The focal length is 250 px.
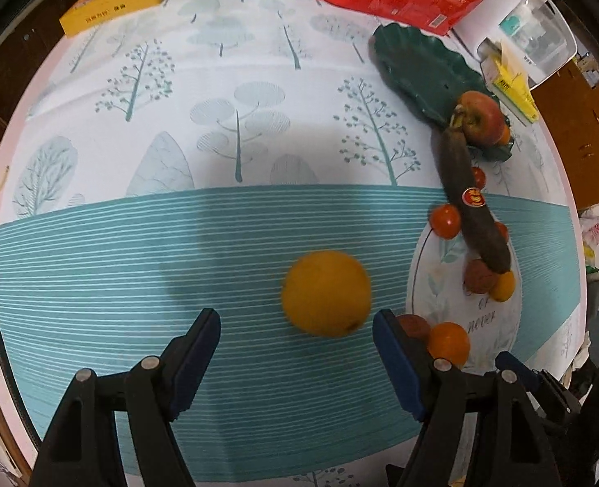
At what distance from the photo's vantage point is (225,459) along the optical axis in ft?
0.426

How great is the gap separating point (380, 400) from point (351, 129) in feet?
0.742

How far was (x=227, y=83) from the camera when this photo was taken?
0.187 meters

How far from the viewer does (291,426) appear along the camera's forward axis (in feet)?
0.480

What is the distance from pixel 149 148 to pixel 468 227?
0.912 ft

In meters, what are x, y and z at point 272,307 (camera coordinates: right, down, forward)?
(-0.018, 0.042, 0.161)

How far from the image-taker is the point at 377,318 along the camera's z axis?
0.362ft

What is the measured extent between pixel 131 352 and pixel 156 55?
28.1 centimetres

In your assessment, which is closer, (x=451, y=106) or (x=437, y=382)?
(x=437, y=382)

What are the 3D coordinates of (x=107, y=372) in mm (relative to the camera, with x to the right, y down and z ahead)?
(-139, 93, 125)

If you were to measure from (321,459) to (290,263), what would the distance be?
0.524ft

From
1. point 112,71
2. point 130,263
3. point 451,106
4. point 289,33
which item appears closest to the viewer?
point 130,263

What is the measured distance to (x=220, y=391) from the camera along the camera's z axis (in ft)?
0.466

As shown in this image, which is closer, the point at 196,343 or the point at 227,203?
the point at 196,343

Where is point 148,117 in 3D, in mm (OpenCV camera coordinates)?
(-127, -107, 166)

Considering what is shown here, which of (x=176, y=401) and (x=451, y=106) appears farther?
(x=451, y=106)

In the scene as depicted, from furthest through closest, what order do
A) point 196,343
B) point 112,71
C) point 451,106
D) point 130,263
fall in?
point 451,106, point 112,71, point 130,263, point 196,343

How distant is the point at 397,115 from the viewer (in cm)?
22.0

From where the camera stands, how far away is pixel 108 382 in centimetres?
6.0

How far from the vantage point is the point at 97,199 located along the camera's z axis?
0.146m

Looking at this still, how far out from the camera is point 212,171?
0.169m

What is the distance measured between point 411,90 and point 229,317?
27.2cm

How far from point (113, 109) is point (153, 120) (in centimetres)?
5.4
